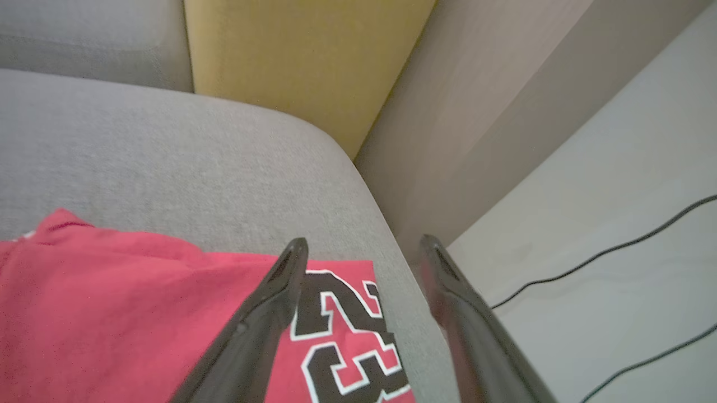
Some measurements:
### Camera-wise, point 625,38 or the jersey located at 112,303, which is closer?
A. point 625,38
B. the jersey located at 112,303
B

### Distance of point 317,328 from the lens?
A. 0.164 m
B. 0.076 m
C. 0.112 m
A

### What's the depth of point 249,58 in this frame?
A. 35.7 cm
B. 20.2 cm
A

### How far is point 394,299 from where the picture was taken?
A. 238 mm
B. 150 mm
A

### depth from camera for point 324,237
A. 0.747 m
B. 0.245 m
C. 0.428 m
B

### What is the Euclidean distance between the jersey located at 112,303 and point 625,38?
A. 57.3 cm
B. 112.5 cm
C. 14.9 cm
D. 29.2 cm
A

